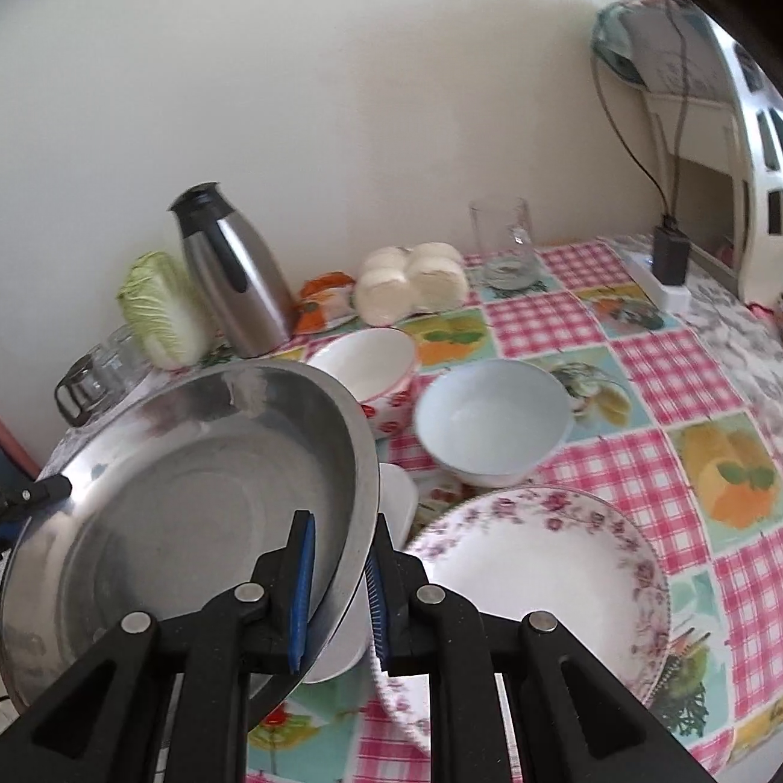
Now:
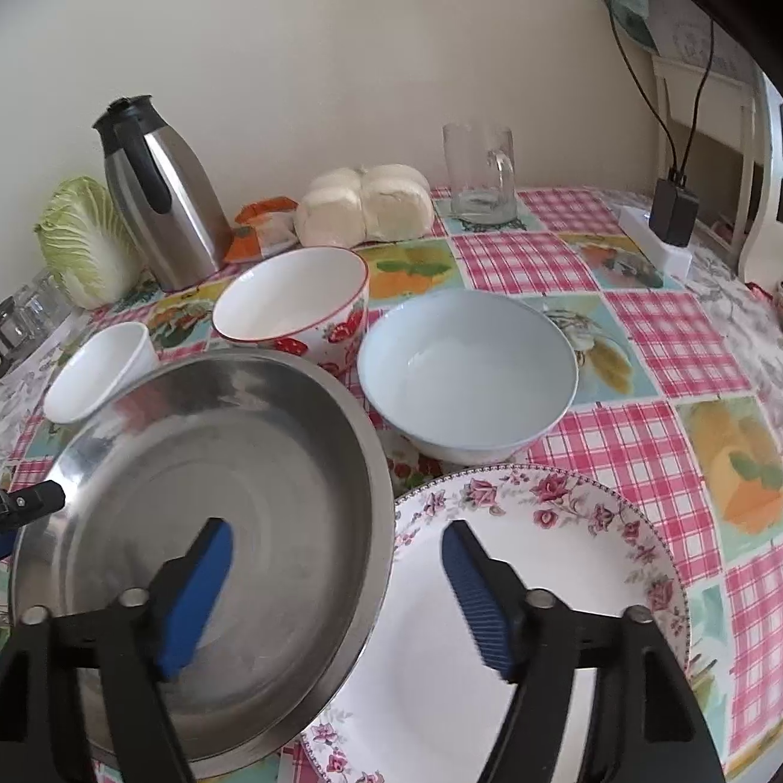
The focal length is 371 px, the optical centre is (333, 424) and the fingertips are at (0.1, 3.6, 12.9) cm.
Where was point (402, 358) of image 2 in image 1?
[447, 415]
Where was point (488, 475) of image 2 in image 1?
[508, 494]
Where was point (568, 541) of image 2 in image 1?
[572, 540]
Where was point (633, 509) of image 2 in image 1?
[618, 511]
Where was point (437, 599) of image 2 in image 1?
[475, 584]
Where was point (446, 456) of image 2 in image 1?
[479, 482]
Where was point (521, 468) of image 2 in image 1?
[533, 487]
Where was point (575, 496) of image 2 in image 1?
[575, 506]
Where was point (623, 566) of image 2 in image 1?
[615, 555]
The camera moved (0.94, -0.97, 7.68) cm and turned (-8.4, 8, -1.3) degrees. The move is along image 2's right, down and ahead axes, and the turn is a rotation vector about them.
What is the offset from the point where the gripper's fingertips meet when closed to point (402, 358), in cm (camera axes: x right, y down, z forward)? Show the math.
Match in image 1: (447, 415)
Lens distortion: small
With the camera's turn undone = (447, 415) rotated by (8.4, -8, 1.3) degrees = (394, 363)
Shift in x = 394 − 402 = -8 px, too small to triangulate
Estimated depth ≈ 21.0 cm
Right of the camera = (x − centre x) × depth ÷ focal length = (402 − 333) × 21.0 ÷ 371 = 3.9 cm
Down from the camera = (y − centre y) × depth ÷ focal length = (358 − 424) × 21.0 ÷ 371 = -3.7 cm
From the fingertips = (right, down, depth) − fingertips = (3.9, -3.7, 21.0) − (0.1, 3.6, 12.9) = (3.8, -7.3, 8.1) cm
Between the fingers? no
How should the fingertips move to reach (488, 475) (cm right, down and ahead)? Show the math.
Match in image 1: (508, 494)
Lens distortion: too large to triangulate
Estimated depth ≈ 16.2 cm
Right of the camera ≈ 7.3 cm
Down from the camera ≈ 2.4 cm
From the fingertips = (right, down, depth) − fingertips = (7.3, 2.4, 16.2) − (0.1, 3.6, 12.9) = (7.2, -1.2, 3.3) cm
Between the fingers? no
